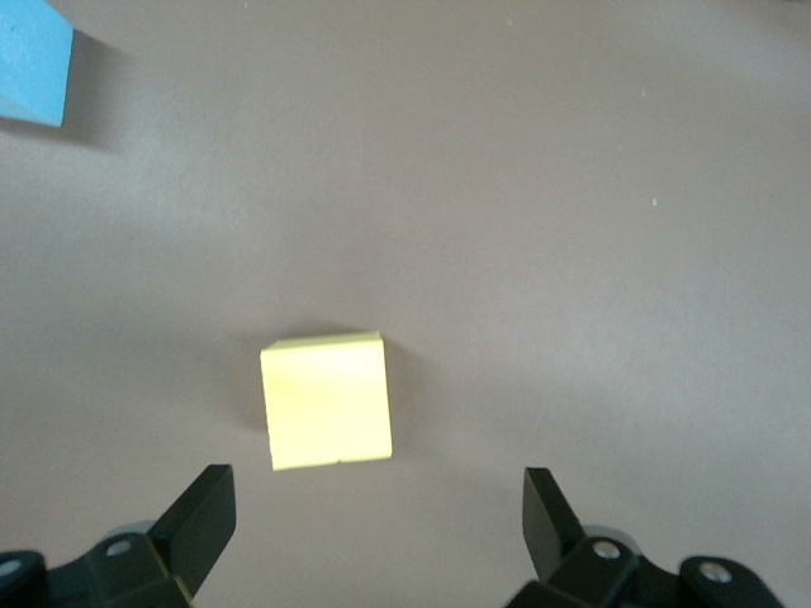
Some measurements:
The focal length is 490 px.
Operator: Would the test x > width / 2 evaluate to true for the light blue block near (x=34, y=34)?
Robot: no
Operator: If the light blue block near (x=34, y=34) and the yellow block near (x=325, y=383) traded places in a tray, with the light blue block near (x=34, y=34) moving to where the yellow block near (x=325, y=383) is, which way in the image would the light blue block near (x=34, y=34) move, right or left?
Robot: right
